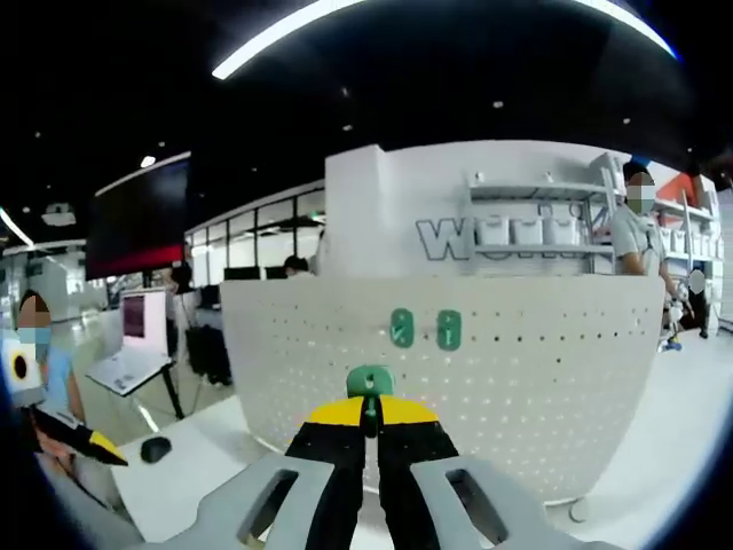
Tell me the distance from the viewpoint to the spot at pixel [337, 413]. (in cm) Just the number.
8.7
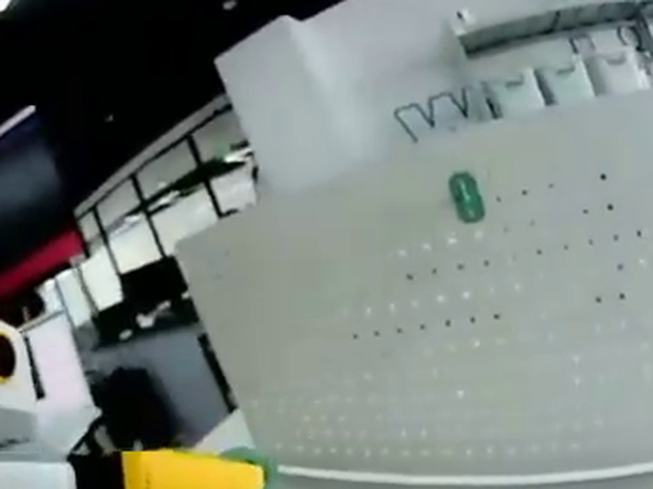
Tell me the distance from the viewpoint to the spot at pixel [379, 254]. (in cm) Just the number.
38.9
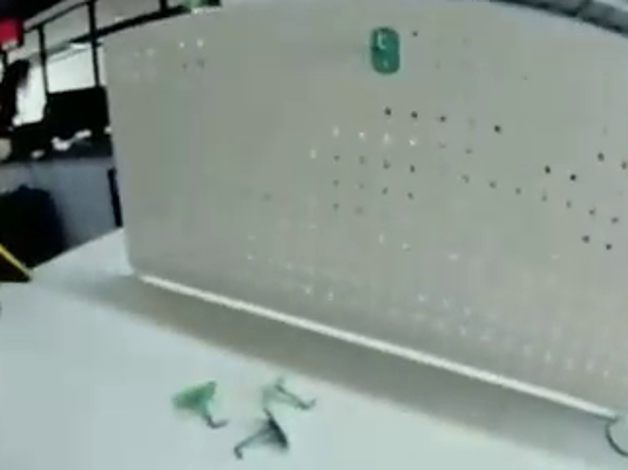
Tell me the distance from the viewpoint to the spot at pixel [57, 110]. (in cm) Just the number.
253.3
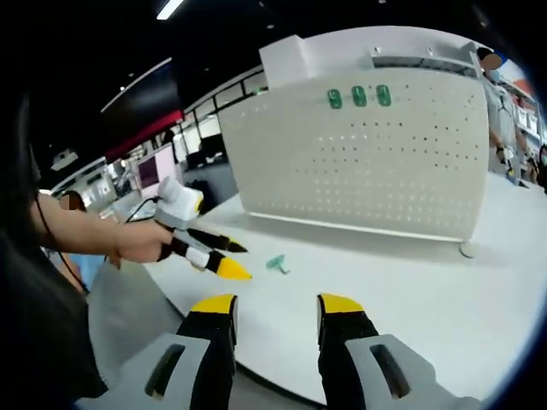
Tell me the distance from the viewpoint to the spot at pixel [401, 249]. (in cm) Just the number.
32.3
